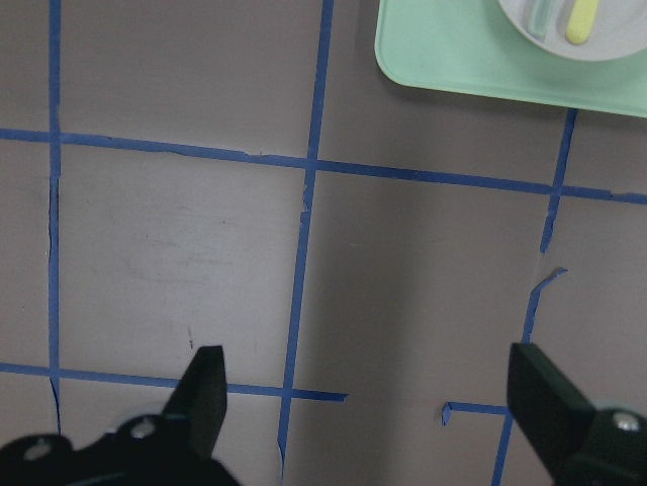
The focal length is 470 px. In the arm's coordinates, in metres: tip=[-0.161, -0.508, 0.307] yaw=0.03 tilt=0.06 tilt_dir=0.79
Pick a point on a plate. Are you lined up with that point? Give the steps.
Plate: pixel (619, 34)
Where the gripper would land: (336, 230)
Gap right in the image ~ 0.255 m
Gap up in the image ~ 0.175 m
Image right, in the arm's axes = (cos(yaw), sin(yaw)) = (cos(0.03), sin(0.03)) = (1.000, 0.030)
Image up, in the arm's axes = (-sin(yaw), cos(yaw)) = (-0.030, 1.000)
Move = gap right * image right + gap up * image up = 0.255 * (1.000, 0.030) + 0.175 * (-0.030, 1.000) = (0.250, 0.183) m
Target = tip + move = (-0.161, -0.508) + (0.250, 0.183) = (0.089, -0.325) m
Length of the move = sqrt(0.250**2 + 0.183**2) = 0.310 m
Lined up (within 0.02 m)? 0.310 >= 0.02, so no
